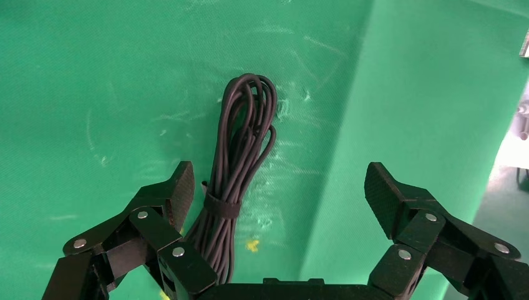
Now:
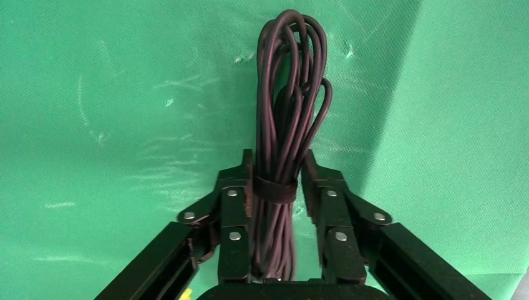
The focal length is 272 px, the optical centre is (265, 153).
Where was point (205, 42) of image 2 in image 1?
[194, 87]
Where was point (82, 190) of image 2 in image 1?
[83, 204]
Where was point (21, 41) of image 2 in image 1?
[43, 82]
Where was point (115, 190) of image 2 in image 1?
[113, 204]
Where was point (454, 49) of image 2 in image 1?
[385, 96]
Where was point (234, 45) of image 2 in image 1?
[217, 89]
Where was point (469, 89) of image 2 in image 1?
[398, 125]
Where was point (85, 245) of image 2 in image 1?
hidden
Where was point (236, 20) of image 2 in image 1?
[218, 70]
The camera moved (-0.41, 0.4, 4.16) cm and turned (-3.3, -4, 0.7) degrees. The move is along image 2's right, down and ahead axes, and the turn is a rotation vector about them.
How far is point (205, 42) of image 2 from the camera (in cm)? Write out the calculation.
Same point in image 1: (194, 87)
Lens distortion: small
With the camera's turn undone = (194, 87) rotated by (3.3, 4, -0.7) degrees = (212, 72)
Parallax in y = 72 − 42 = 30 px
Pixels from centre = 72 − 153 = -81 px
Depth = (focal length × move down − pixels from centre × move ahead) ÷ parallax = (272 × 0.4 − (-81) × 4.16) ÷ 30 = (108.8 − (-336.96)) ÷ 30 = 445.76 ÷ 30 = 14.9 cm
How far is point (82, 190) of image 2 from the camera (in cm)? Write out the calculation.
Same point in image 1: (83, 204)
Lens distortion: small
With the camera's turn undone = (83, 204) rotated by (3.3, 4, -0.7) degrees = (111, 188)
Parallax in x = 111 − 82 = 29 px
Pixels from centre = 111 − 265 = -154 px
Depth = (focal length × move right − pixels from centre × move ahead) ÷ parallax = (272 × (-0.41) − (-154) × 4.16) ÷ 29 = (-111.52 − (-640.64)) ÷ 29 = 529.12 ÷ 29 = 18.2 cm
